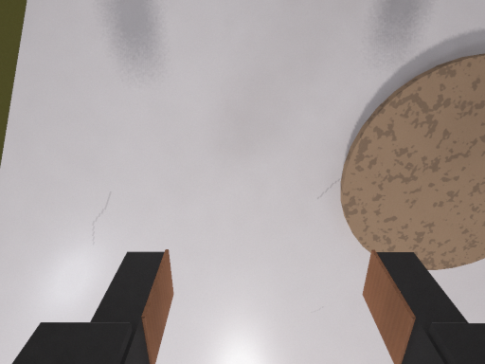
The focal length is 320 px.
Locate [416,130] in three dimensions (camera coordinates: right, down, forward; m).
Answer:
(0.071, -0.021, 0.131)

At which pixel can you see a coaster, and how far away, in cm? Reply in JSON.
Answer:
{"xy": [422, 169], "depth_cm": 13.9}

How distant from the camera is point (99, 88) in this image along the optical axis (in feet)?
0.408

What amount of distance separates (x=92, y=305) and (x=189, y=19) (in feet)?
0.500

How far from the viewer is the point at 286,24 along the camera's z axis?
0.116 metres

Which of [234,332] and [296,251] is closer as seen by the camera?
[296,251]

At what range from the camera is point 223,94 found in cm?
12.7

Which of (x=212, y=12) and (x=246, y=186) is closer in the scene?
(x=212, y=12)

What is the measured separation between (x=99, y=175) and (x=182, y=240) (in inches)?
1.92

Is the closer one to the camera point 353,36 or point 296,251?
point 353,36

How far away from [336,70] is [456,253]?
0.367 feet

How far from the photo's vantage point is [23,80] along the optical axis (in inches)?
4.81

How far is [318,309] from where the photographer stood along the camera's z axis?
0.181 m

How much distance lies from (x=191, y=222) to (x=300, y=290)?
0.233 ft

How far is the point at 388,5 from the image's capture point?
0.114m

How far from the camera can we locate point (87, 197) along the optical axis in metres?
0.145

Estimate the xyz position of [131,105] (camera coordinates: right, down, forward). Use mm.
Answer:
(-44, -30, 128)

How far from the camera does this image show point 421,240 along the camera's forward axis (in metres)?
0.156
